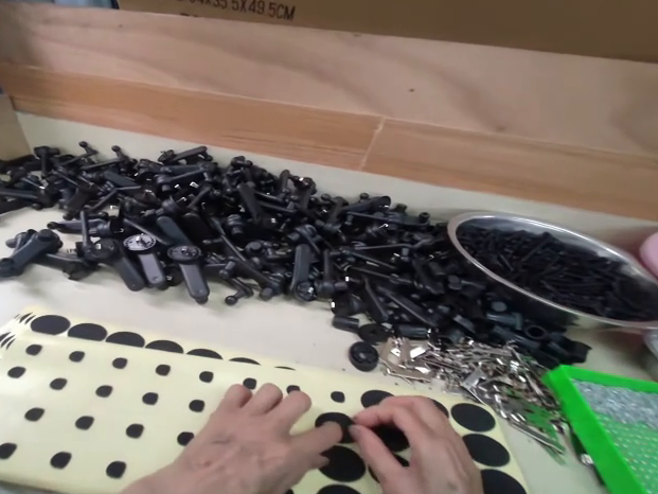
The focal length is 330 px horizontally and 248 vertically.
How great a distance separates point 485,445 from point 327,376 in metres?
0.148

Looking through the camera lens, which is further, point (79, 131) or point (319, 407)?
point (79, 131)

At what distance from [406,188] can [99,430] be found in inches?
23.16

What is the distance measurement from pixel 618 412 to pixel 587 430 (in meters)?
0.067

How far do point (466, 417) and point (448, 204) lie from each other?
1.365ft

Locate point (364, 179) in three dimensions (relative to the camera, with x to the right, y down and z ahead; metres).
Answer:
(0.054, -0.159, 0.602)

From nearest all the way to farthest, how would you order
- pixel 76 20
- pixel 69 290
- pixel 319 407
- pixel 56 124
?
pixel 319 407
pixel 69 290
pixel 76 20
pixel 56 124

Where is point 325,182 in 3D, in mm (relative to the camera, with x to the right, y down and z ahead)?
(-12, -157, 612)

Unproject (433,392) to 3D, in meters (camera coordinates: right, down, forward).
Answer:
(0.099, 0.195, 0.379)

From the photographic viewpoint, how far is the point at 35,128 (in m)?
0.552

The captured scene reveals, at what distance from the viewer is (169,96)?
1.663 feet

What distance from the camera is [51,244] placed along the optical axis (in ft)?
1.200

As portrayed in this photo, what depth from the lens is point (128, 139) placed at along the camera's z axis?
1.858ft

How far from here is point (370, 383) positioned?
36.3cm

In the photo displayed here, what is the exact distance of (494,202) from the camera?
61.7 centimetres

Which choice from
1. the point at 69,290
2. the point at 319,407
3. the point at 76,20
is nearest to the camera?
the point at 319,407

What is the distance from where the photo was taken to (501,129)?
1.731 ft

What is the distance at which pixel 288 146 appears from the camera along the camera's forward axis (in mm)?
568

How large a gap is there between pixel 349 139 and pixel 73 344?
21.03 inches

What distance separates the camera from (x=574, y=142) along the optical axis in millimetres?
529

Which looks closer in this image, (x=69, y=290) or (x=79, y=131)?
(x=69, y=290)

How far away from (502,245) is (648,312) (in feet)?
0.623

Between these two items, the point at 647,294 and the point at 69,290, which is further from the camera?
the point at 647,294
